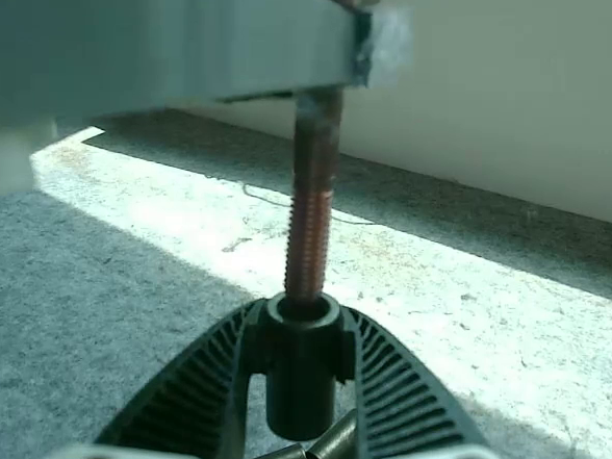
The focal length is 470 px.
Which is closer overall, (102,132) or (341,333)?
(341,333)

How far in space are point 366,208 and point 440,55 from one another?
161mm

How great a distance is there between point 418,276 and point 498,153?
17.8 centimetres

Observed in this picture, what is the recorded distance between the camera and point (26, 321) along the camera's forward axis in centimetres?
31.9

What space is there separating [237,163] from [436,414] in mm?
470

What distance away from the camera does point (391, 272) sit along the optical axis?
0.357m

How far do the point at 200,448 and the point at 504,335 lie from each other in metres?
0.261

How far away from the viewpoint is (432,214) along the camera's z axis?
1.404 feet

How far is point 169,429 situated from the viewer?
0.084 m

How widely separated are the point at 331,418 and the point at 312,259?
0.046 m

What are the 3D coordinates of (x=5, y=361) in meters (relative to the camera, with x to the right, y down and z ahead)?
(-0.179, 0.079, 0.289)

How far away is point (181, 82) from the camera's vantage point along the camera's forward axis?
55 millimetres

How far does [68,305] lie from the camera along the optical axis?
33.1cm

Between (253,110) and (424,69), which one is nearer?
(424,69)

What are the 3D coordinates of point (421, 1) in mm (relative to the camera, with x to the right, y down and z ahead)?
(106, -210, 428)

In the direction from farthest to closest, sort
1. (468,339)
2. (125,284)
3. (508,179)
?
(508,179)
(125,284)
(468,339)

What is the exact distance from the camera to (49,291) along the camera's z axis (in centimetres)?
34.4

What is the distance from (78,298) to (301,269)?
0.917 ft

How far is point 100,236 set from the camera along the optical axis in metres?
0.406

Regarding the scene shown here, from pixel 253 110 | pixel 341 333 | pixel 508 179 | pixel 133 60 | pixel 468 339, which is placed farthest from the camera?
pixel 253 110

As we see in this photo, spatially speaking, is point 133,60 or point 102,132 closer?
point 133,60

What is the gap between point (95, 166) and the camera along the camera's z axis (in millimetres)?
530

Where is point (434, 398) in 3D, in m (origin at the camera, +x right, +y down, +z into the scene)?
(0.025, 0.032, 0.090)
